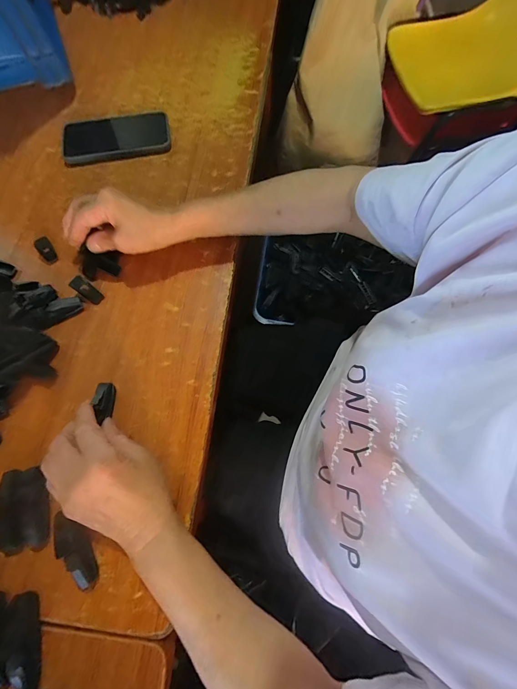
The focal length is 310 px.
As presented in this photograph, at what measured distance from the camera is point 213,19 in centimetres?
55.5

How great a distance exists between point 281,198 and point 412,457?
297mm

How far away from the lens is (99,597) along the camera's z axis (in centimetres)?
29.1

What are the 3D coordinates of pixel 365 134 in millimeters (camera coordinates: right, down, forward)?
(345, -677, 986)

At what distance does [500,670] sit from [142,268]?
0.455 metres

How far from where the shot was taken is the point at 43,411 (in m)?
0.354

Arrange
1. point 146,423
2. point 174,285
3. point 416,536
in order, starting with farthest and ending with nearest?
point 174,285 > point 146,423 > point 416,536

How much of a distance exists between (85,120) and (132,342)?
398mm

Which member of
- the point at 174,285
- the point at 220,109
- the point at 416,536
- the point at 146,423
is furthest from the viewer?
the point at 220,109

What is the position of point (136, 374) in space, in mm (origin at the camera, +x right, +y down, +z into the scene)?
(-143, 35, 360)

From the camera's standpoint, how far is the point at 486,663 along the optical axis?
0.151m

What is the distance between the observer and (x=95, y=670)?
0.901ft

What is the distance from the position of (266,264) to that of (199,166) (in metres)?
0.339

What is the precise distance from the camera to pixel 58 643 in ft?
0.919

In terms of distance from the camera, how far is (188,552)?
27.5cm

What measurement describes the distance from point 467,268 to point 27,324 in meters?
0.459

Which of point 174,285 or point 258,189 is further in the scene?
point 174,285

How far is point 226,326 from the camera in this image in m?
0.384

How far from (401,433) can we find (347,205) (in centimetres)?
25.0

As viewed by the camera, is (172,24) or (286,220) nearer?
(286,220)

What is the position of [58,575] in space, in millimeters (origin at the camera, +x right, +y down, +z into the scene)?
(-196, 226, 299)

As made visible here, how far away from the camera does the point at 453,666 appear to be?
0.163m
